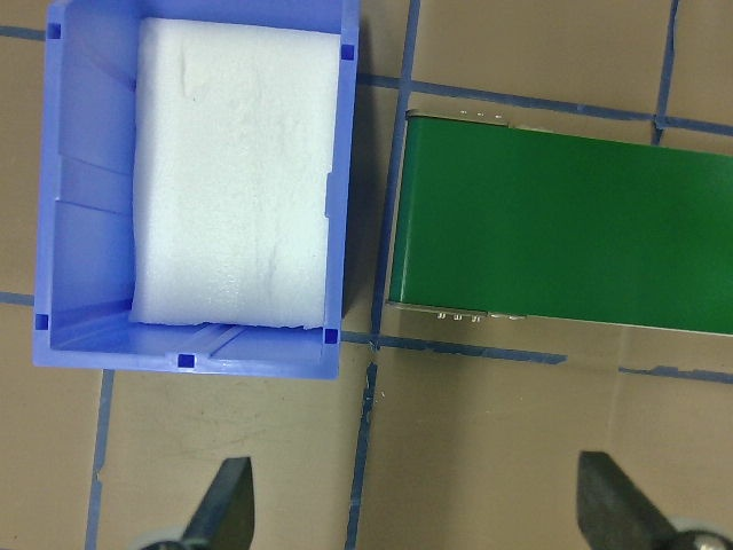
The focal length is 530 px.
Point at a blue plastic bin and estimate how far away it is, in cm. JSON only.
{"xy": [85, 272], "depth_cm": 39.0}
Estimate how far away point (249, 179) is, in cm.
45.5
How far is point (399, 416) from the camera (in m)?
0.501
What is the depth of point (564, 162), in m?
0.428
